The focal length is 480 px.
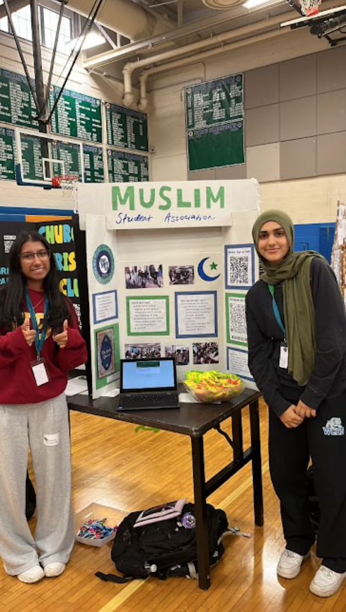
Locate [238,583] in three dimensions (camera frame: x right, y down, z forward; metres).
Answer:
(0.30, 1.28, 2.22)

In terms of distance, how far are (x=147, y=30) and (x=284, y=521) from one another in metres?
5.94

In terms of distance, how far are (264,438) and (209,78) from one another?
505cm

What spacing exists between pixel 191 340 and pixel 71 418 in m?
2.36

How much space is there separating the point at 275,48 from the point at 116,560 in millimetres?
6047

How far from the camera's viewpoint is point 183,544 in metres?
2.29

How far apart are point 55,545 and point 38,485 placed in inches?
12.6

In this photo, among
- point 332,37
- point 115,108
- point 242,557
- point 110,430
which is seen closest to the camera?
point 242,557

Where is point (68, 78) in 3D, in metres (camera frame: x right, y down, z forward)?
(-1.31, -2.85, 6.04)

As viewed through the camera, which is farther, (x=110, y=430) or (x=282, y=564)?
(x=110, y=430)

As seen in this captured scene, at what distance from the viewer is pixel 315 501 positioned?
8.21 feet

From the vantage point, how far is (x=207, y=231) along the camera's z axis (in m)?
2.77

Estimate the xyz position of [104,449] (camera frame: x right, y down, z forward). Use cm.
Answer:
(-54, 114, 385)

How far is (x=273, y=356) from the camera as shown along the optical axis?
2.14 metres

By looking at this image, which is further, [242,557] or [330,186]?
[330,186]

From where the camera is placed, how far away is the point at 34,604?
2.13 m

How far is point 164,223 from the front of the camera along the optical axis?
2.68 m

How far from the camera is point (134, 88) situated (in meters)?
7.22

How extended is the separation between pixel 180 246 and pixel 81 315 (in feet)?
2.27

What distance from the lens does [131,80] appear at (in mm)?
7062

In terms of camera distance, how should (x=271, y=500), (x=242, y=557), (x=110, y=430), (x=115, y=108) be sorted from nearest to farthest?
1. (x=242, y=557)
2. (x=271, y=500)
3. (x=110, y=430)
4. (x=115, y=108)

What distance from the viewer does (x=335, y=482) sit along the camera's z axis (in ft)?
6.61

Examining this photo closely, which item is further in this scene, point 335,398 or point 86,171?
point 86,171
